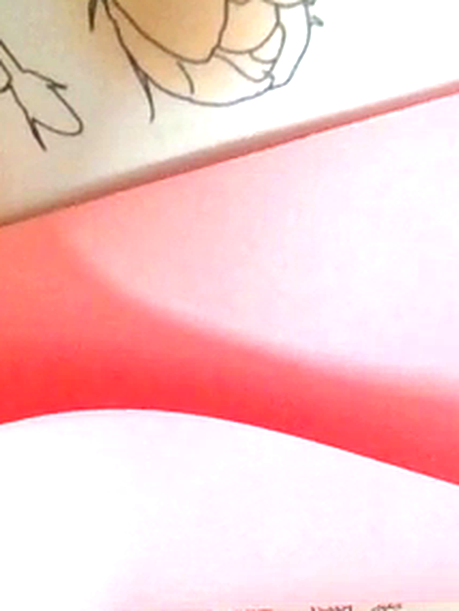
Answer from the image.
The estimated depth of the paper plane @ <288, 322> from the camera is 9.4cm.
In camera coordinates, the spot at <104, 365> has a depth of 9.7cm.
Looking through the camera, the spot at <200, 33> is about 7.7cm away.
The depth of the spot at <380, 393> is 10.0cm.
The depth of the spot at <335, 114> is 8.2cm.
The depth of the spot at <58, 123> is 8.2cm.
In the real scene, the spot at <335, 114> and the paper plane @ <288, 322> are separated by 2.3cm, point to point.
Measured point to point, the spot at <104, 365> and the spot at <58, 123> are 2.9cm apart.
